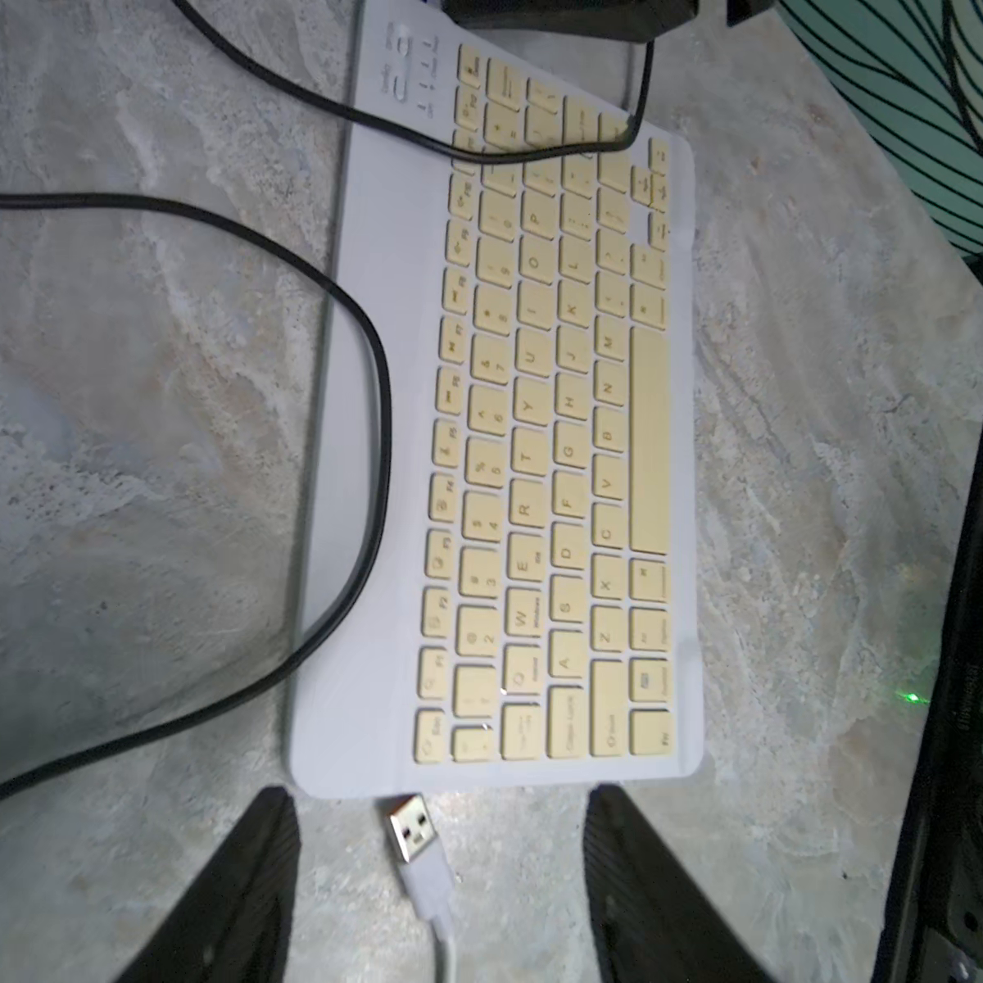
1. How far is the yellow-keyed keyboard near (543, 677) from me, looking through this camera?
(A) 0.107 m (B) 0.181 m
B
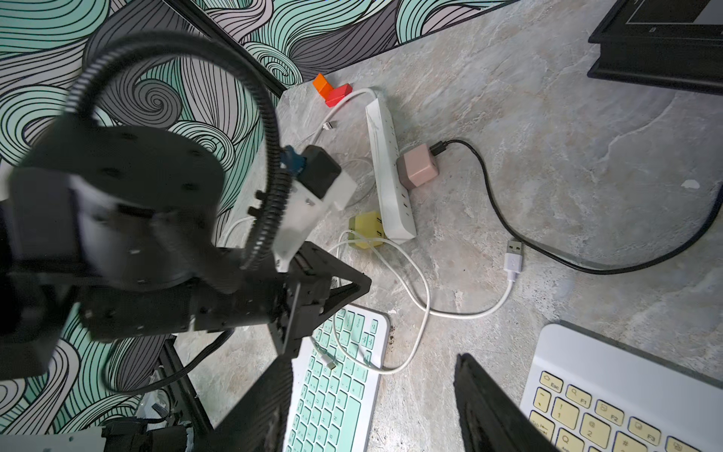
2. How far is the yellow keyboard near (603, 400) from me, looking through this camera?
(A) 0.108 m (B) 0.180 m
B
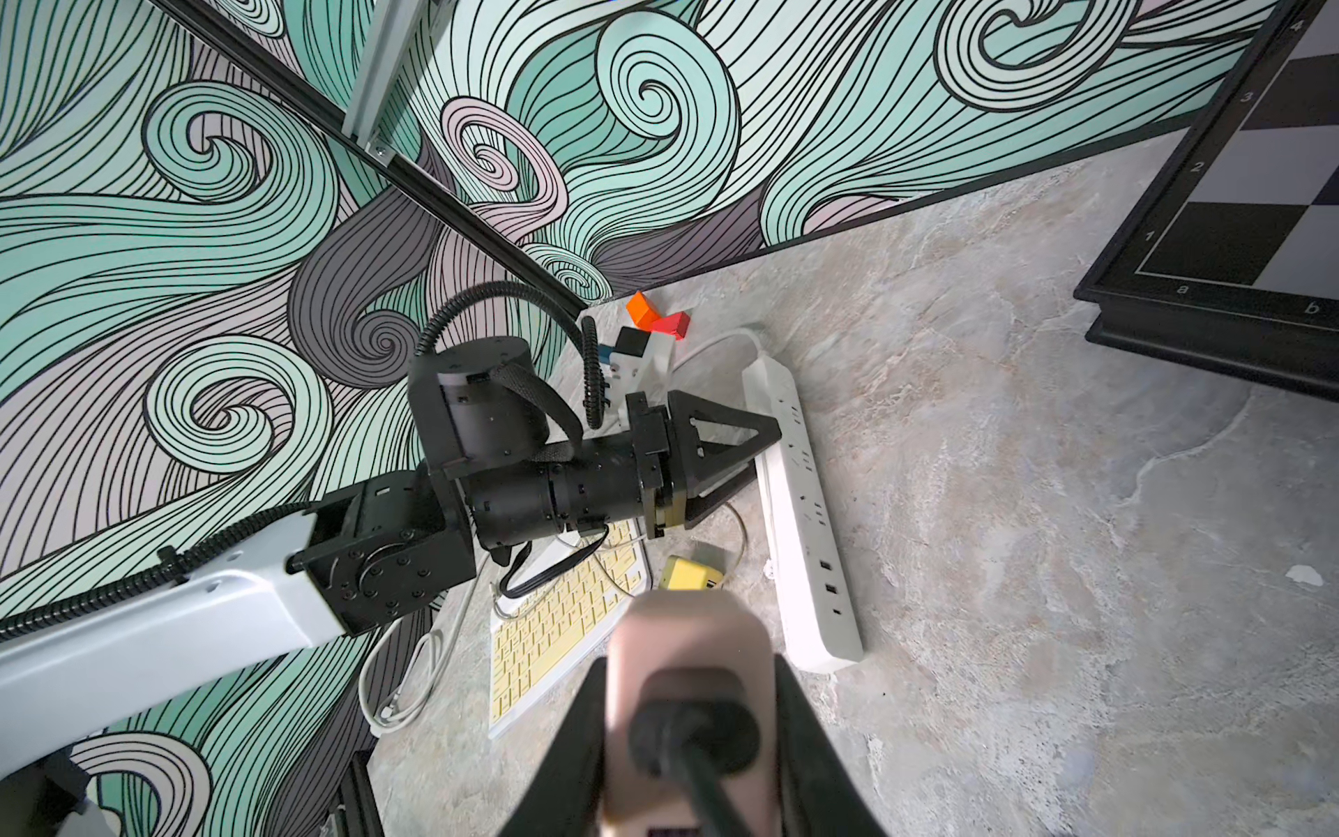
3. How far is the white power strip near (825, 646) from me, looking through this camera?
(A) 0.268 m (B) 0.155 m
A
